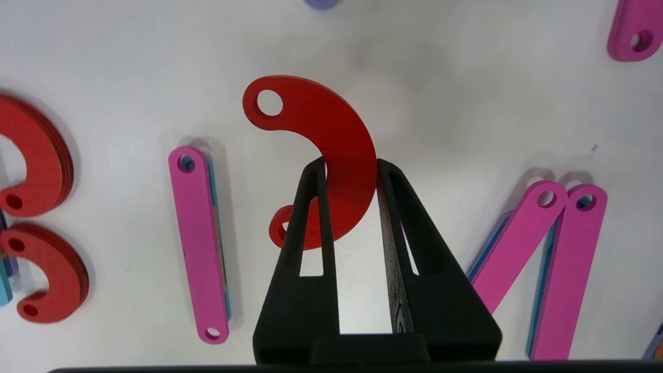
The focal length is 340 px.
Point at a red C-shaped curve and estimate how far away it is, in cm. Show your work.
Pixel: (331, 155)
Opposite edges: (273, 75), (367, 207)
Apparent size = √((367 − 273)² + (207 − 75)²) = 162 px
Physical size ≈ 5.9 cm
Depth = focal length × physical size ÷ apparent size = 340 × 5.9 ÷ 162 = 12.4 cm
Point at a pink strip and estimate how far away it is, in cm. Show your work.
Pixel: (199, 243)
Opposite edges: (181, 247), (220, 242)
Apparent size = √((220 − 181)² + (247 − 242)²) = 39 px
Physical size ≈ 2.3 cm
Depth = focal length × physical size ÷ apparent size = 340 × 2.3 ÷ 39 = 20.1 cm
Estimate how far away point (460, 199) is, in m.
0.182
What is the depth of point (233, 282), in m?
0.209
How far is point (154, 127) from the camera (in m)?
0.179
